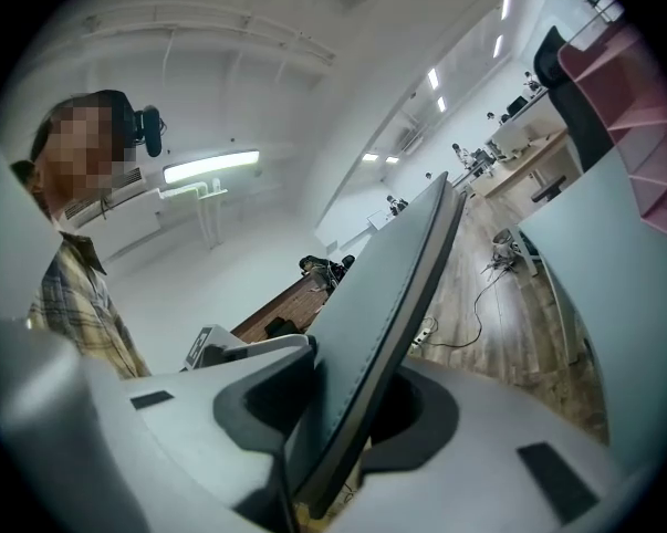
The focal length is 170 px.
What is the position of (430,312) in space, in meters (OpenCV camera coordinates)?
(1.049, 0.498, 1.616)

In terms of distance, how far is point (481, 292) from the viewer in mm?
1186

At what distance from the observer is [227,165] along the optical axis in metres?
1.660

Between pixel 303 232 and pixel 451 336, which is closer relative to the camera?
pixel 451 336

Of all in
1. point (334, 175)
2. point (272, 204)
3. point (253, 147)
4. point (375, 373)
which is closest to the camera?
point (375, 373)

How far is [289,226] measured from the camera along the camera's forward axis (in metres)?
3.369

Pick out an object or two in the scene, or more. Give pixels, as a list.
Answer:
- notebook [395,310]

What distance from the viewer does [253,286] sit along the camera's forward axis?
8.226 feet

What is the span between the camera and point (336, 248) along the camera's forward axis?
3607 mm

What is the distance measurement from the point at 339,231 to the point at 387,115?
8.189 feet

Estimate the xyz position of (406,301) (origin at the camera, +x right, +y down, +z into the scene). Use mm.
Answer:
(31, 15, 67)

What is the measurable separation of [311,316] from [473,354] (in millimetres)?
2262

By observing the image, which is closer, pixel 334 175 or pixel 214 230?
pixel 214 230

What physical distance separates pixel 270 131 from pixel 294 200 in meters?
1.572

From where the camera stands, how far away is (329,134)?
2332 millimetres

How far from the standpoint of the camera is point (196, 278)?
7.054ft

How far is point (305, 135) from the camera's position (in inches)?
98.79

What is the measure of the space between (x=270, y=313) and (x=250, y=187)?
7.133 feet
